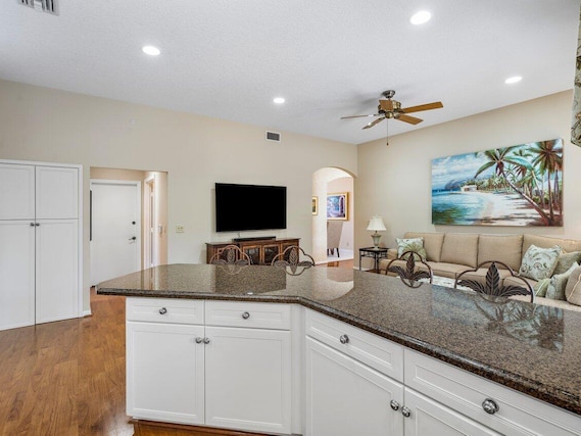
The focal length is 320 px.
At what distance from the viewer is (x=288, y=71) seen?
11.0 ft

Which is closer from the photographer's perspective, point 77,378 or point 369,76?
point 77,378

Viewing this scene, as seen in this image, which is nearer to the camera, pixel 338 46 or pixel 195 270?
pixel 195 270

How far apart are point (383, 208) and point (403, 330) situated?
5.37 metres

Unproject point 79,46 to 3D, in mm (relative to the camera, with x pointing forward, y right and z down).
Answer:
(2810, -1886, -1529)

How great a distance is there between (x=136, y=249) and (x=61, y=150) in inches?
98.2

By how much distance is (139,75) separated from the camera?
340 cm

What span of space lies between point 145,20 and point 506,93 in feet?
13.6

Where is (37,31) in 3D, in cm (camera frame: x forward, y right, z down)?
(259, -208, -154)

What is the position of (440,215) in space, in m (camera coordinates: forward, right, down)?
(5.32, 2.51, -0.03)

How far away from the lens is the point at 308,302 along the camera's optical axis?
5.12 ft

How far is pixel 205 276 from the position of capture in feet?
7.09

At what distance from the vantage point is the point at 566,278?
106 inches

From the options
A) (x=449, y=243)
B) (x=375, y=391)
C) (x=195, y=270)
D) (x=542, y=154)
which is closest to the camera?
(x=375, y=391)

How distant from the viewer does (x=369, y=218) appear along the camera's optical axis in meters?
6.56

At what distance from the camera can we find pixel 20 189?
3.58 m

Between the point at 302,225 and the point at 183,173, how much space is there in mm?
2374

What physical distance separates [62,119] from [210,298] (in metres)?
3.54

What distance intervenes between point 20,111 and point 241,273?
342 centimetres

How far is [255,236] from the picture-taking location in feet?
17.7

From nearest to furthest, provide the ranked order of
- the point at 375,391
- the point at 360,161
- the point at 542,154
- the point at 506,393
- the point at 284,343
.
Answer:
the point at 506,393 < the point at 375,391 < the point at 284,343 < the point at 542,154 < the point at 360,161

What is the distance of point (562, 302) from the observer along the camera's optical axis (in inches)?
104

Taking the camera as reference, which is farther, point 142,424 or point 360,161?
point 360,161
